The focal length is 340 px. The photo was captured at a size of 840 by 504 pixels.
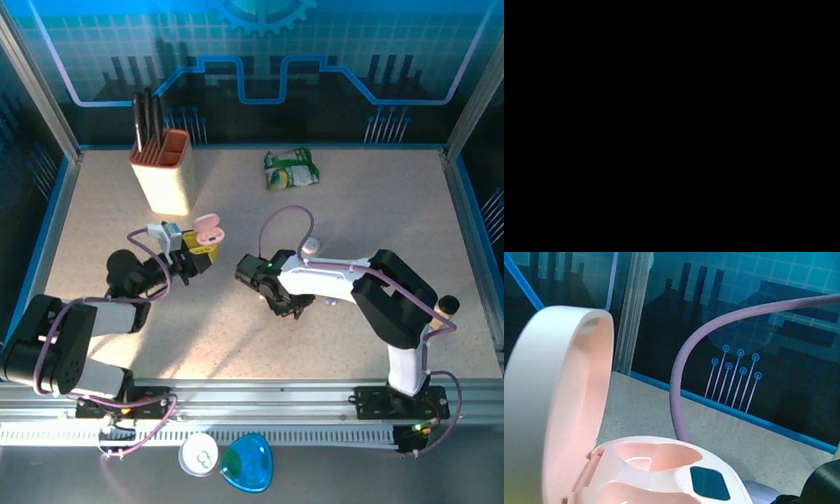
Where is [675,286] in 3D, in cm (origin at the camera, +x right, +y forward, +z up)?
(0.8, 86.1, 22.8)

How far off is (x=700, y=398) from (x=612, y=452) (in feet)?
2.577

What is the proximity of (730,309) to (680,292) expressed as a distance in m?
0.135

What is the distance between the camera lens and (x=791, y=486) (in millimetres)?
523

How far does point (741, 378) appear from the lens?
819 mm

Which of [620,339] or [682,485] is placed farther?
[620,339]

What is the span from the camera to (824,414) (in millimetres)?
746

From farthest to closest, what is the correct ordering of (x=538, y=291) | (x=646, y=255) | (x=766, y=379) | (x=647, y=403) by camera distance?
(x=646, y=255) > (x=766, y=379) > (x=647, y=403) > (x=538, y=291)

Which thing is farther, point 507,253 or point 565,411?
point 507,253

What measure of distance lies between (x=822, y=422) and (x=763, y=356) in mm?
197

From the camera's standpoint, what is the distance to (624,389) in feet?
2.527

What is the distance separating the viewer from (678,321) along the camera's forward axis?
87.1 cm

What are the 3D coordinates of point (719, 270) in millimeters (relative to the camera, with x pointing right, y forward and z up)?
(109, 805, 247)

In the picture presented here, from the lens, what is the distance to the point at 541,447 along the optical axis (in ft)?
0.173

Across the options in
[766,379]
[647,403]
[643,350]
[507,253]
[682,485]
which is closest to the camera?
[682,485]

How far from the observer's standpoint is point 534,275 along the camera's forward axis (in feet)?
2.075

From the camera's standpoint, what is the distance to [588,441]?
0.304ft

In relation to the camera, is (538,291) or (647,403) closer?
(538,291)

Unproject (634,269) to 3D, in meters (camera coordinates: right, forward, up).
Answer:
(-0.095, 0.872, 0.273)

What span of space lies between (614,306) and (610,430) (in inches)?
16.08

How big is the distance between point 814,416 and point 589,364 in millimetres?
749

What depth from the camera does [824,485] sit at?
131 mm
